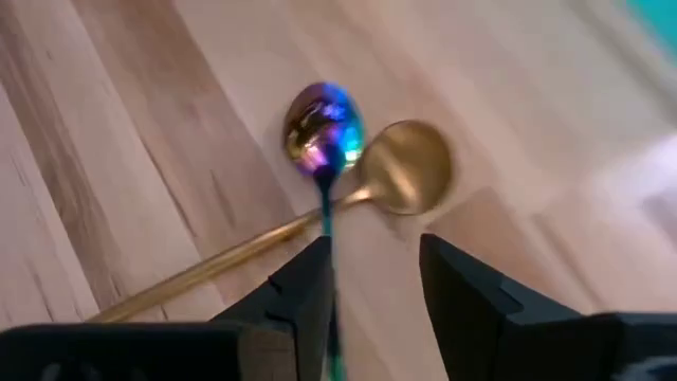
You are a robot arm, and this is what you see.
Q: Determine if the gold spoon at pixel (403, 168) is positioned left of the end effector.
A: nope
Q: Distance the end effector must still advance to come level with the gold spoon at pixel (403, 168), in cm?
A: 4.8 cm
